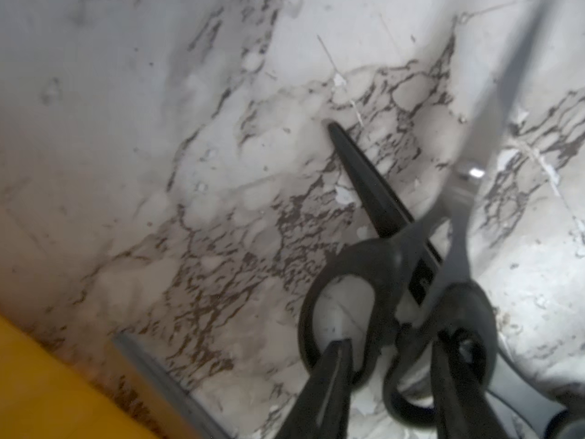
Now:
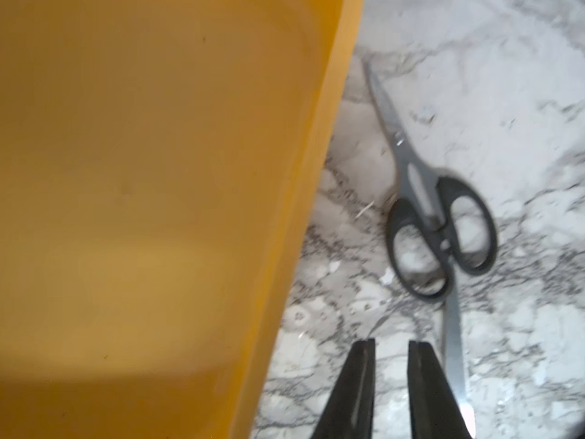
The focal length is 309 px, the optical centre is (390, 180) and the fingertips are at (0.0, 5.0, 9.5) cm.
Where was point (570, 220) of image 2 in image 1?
[256, 156]
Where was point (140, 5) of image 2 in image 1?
out of view
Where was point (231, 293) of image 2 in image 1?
out of view
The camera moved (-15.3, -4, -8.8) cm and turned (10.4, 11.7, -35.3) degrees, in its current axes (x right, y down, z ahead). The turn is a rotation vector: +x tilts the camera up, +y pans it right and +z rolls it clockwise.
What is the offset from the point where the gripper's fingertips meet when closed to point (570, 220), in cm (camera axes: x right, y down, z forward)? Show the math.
In image 1: (256, 156)
Lens distortion: small
With the camera's turn undone = (256, 156) rotated by (-10.4, -11.7, 35.3) degrees = (207, 110)
Shift in x = 207 - 570 = -363 px
Pixels from centre = 207 - 390 = -183 px
Depth = (focal length · move right - pixels from centre · move ahead) / shift = (309 · (-15.3) - (-183) · (-8.8)) / (-363) = (-4727.7 - 1610.4) / (-363) = -6338.1 / (-363) = 17.5 cm
Right of the camera ≈ 10.2 cm
Down from the camera ≈ 2.1 cm
From the fingertips = (right, down, depth) - fingertips = (10.2, 2.1, 17.5) - (0.0, 5.0, 9.5) = (10.2, -2.9, 8.0) cm
Between the fingers? no
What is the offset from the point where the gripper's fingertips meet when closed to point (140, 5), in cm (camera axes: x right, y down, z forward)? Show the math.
In image 1: out of view, so can't triangulate
Depth ≈ 13.3 cm
Right of the camera ≈ -10.8 cm
Down from the camera ≈ -7.1 cm
From the fingertips = (right, down, depth) - fingertips = (-10.8, -7.1, 13.3) - (0.0, 5.0, 9.5) = (-10.8, -12.1, 3.8) cm
Between the fingers? no
